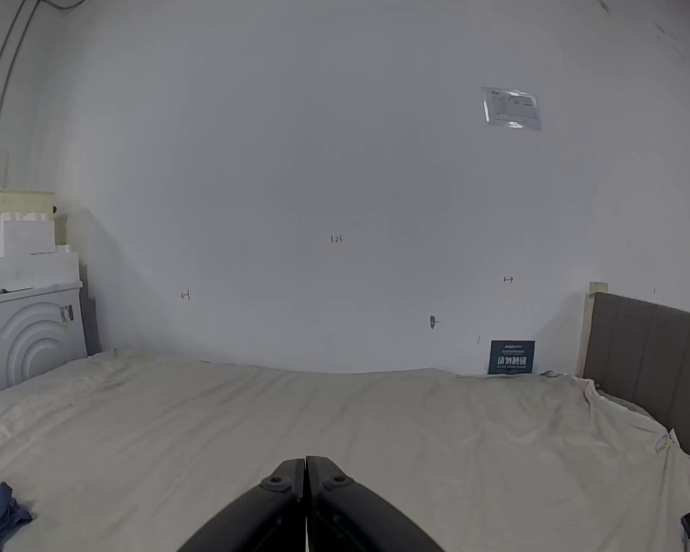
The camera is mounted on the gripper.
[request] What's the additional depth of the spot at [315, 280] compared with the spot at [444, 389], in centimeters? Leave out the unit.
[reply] 24.6
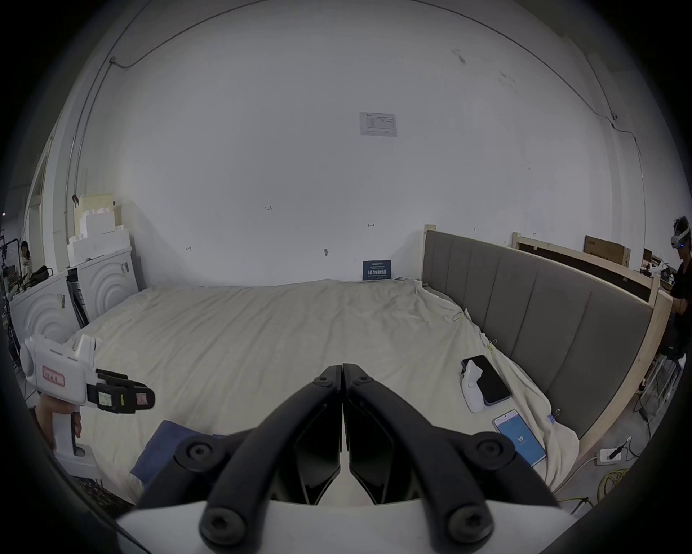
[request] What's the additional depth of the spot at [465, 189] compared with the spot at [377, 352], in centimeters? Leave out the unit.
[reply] 55.3
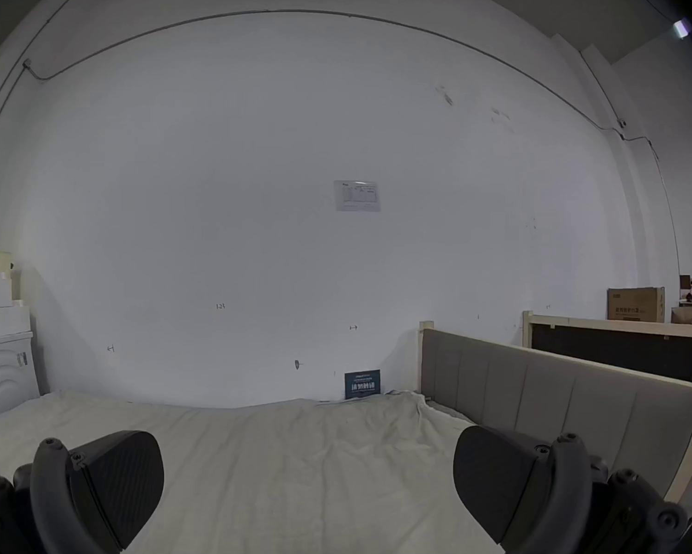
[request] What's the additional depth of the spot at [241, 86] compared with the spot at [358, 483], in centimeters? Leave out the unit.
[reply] 67.7
